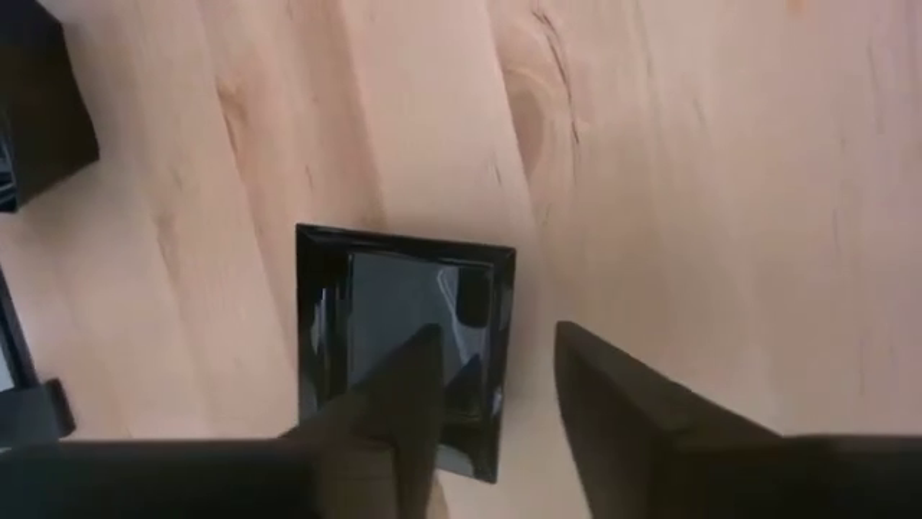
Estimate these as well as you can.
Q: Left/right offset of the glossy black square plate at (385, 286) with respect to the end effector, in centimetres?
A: left: 3.0 cm
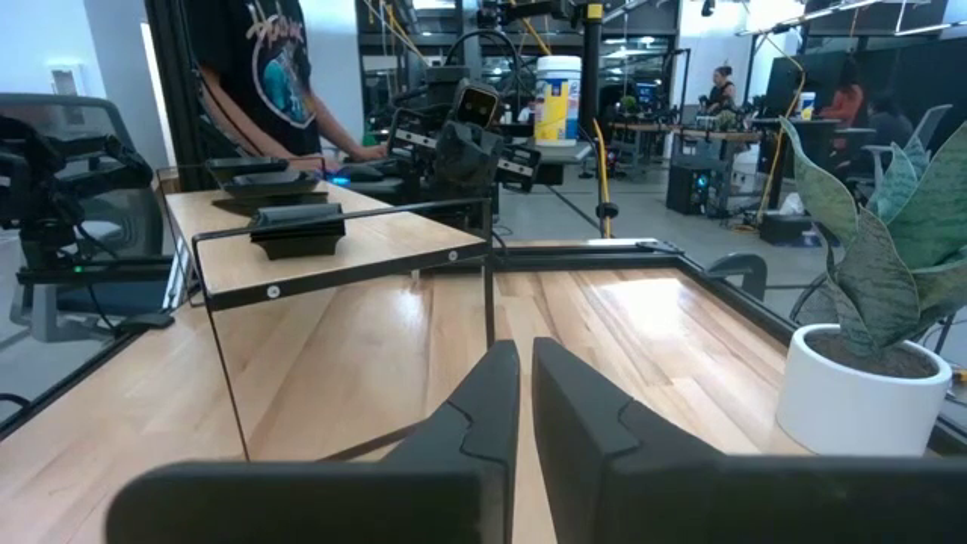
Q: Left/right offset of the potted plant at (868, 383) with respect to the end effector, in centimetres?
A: right: 25.4 cm
